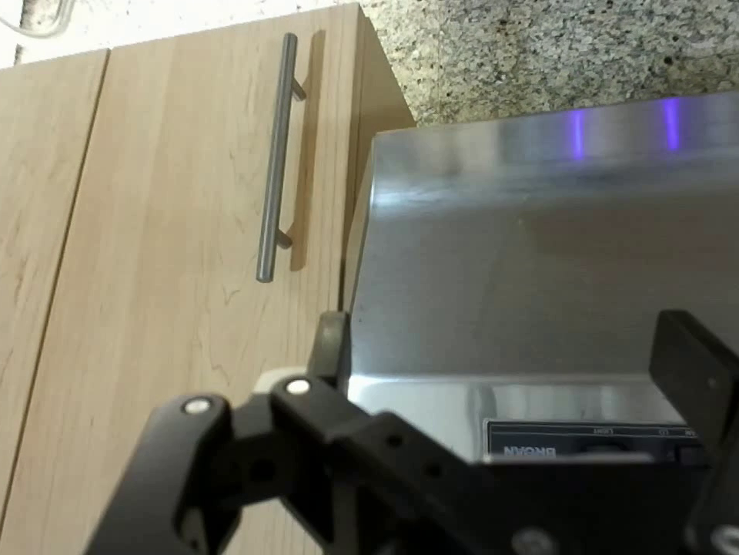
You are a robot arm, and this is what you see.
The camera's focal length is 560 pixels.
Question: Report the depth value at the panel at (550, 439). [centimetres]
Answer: Around 32.4 cm.

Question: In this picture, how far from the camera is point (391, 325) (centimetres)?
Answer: Around 31.7 cm.

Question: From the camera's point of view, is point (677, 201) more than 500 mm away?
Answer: No.

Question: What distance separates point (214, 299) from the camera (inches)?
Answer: Around 16.9 in.

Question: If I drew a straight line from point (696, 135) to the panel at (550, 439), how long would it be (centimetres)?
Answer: Around 18.8 cm.

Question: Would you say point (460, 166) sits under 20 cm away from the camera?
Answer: No.

